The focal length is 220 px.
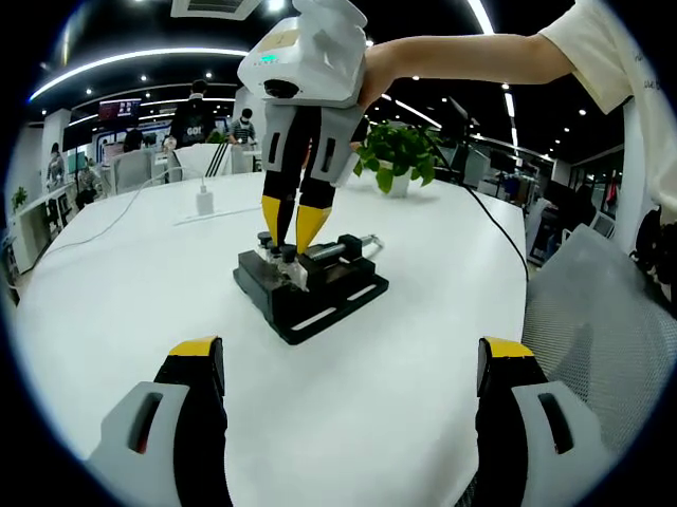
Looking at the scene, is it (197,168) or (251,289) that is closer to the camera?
(251,289)

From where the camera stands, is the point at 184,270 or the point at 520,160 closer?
the point at 184,270

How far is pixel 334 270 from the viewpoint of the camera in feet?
0.821

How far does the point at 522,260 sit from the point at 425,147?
1.646 ft

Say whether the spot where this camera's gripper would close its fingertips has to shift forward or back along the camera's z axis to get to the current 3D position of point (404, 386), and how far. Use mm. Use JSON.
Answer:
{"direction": "forward", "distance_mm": 33}

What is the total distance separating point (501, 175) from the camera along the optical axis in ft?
12.036

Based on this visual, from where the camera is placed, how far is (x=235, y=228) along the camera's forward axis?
38.6 cm

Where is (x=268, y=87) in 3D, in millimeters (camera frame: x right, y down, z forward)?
(-47, -94, 102)

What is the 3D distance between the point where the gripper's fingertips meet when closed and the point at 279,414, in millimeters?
76

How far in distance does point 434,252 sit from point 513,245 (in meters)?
0.308

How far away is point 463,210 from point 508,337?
703 mm

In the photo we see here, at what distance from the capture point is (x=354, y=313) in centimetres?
22.6

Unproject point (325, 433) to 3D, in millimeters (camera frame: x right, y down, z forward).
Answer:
(-14, 124, 108)

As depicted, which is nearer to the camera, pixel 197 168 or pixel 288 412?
pixel 288 412

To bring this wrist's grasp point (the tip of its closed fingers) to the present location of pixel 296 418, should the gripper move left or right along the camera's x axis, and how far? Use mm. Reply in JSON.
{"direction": "left", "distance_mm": 37}

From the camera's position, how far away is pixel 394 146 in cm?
71.6

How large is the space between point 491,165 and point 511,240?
4.601 metres

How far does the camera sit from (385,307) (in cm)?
24.0

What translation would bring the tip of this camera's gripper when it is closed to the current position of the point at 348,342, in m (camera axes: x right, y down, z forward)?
(-0.002, 0.029, 0.073)

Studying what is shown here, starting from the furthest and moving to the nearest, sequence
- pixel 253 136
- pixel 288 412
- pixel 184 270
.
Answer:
pixel 253 136 > pixel 184 270 > pixel 288 412

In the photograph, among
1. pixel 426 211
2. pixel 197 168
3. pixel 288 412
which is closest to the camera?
pixel 288 412

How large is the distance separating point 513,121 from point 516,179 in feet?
5.031

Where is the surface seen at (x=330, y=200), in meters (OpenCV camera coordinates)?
(-0.013, -0.036, 0.173)

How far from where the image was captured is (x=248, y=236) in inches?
14.29

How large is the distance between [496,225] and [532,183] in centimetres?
458.7

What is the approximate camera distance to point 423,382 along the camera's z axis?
0.497 ft

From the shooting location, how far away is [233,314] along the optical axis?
0.197 m
